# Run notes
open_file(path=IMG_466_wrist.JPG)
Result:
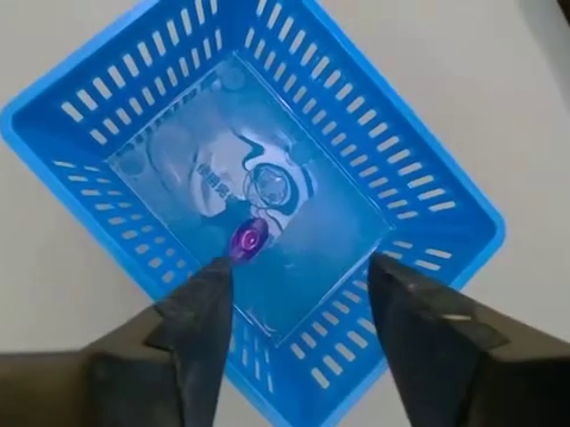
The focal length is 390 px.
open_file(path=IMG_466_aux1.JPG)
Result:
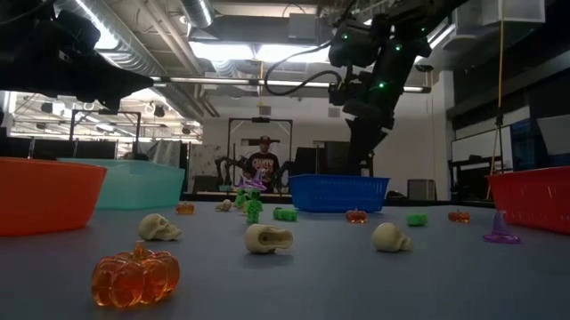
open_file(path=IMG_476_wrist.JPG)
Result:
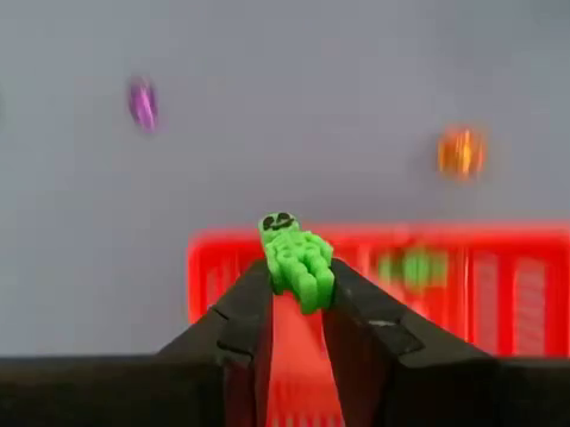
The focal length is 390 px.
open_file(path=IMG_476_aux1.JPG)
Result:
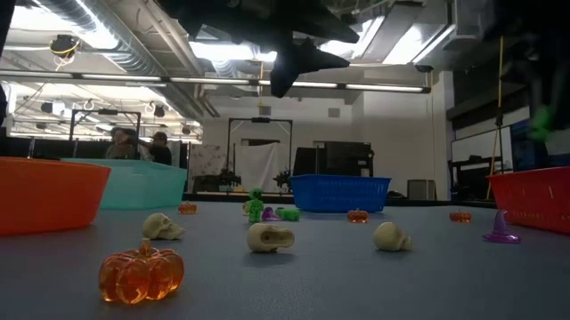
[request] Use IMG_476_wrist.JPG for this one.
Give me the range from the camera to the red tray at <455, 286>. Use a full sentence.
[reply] The distance between the lens and the red tray at <455, 286> is 208 mm.
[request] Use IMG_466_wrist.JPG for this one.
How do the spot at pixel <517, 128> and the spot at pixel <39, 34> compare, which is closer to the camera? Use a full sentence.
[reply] In the depth comparison of the spot at pixel <517, 128> and the spot at pixel <39, 34>, the closer one is the spot at pixel <39, 34>.
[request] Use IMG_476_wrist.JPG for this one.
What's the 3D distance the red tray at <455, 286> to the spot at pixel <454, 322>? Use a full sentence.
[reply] The 3D distance between the red tray at <455, 286> and the spot at pixel <454, 322> comes to 19 mm.
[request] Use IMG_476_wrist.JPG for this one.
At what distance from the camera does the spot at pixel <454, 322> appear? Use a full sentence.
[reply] The camera sees the spot at pixel <454, 322> at a depth of 209 mm.
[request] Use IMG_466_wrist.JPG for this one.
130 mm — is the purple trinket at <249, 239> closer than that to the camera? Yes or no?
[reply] no
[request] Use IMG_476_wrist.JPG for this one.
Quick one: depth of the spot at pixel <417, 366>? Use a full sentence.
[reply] The spot at pixel <417, 366> lies at roughly 58 mm from the camera.
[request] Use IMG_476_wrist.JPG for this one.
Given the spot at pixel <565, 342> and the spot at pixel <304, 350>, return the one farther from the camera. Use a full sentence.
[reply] Between the spot at pixel <565, 342> and the spot at pixel <304, 350>, the greater distance from the camera belongs to the spot at pixel <304, 350>.
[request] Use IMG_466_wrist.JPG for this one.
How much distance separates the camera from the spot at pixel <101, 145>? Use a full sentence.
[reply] Seen from the camera, the spot at pixel <101, 145> lies at a depth of 172 mm.
